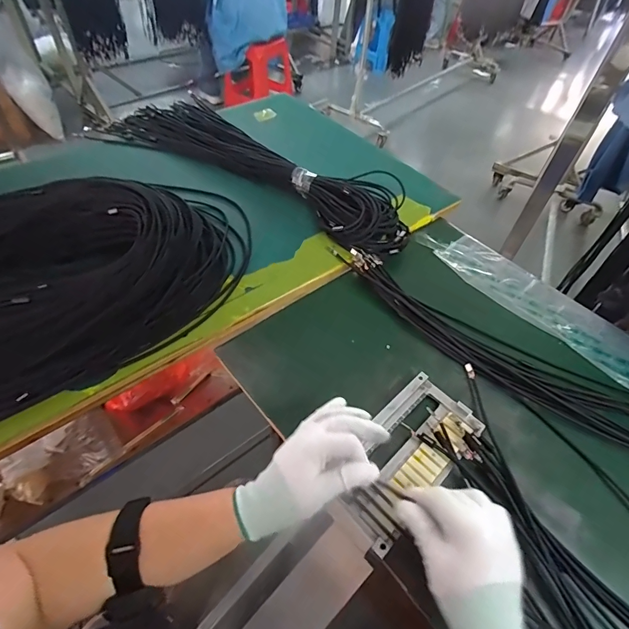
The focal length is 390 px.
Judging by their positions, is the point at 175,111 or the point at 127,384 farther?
the point at 175,111

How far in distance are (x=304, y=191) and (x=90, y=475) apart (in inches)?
26.79

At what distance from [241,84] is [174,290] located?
97.19 inches

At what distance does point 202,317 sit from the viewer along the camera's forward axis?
54.1 cm

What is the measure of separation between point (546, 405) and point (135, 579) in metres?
0.50

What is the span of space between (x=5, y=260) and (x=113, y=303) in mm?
267

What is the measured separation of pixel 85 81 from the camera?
217.8 centimetres

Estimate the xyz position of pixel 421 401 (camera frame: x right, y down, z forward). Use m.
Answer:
(0.135, 0.111, 0.491)

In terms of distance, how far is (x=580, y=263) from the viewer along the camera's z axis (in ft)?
3.60

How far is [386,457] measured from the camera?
17.56 inches

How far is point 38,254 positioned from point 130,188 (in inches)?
8.31

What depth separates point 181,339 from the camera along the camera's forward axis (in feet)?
1.69

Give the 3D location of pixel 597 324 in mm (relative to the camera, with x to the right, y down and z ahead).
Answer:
(428, 15, 585)

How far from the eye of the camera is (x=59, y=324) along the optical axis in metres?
0.48

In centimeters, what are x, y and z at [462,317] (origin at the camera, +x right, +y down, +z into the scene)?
(25.4, 0.5, 66.3)

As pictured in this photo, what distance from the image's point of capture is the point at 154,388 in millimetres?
786

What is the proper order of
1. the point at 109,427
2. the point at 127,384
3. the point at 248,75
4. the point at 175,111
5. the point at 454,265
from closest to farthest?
the point at 127,384 → the point at 454,265 → the point at 109,427 → the point at 175,111 → the point at 248,75

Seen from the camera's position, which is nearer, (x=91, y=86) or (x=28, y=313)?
(x=28, y=313)

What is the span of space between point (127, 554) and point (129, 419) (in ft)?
1.72

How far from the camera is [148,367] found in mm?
492

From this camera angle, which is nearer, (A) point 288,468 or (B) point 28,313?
(A) point 288,468

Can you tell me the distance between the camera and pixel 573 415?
0.50 m

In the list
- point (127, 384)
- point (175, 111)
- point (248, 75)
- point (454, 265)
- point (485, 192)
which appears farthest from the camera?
point (248, 75)
